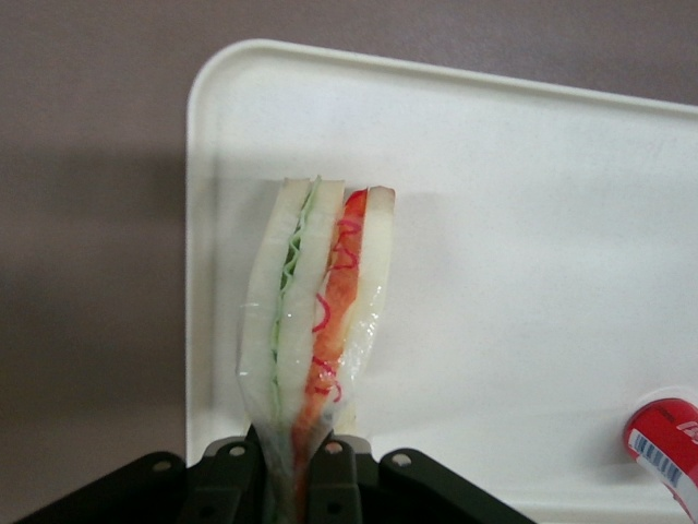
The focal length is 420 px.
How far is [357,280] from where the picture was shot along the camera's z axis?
5.59 inches

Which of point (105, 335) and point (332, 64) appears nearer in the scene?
point (332, 64)

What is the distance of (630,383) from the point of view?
0.262m

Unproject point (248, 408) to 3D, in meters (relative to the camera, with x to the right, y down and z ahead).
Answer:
(-0.031, 0.042, 0.127)

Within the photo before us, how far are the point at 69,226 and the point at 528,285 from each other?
0.246 meters

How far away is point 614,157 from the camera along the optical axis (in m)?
0.220

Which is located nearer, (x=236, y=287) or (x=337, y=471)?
(x=337, y=471)

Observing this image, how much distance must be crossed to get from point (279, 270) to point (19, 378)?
0.196 m

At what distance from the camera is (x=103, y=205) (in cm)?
21.2

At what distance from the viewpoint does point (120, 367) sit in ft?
0.781

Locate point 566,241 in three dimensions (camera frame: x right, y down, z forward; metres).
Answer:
(0.118, -0.014, 0.231)

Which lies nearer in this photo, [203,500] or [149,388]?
[203,500]

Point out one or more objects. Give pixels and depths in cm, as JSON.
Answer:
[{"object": "sandwich", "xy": [320, 317], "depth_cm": 13.4}]

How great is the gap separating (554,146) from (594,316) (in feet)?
0.336

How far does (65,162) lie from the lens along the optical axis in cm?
20.4

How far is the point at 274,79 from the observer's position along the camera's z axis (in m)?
0.198

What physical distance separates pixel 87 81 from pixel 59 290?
0.108 metres

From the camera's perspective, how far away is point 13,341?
0.752 ft
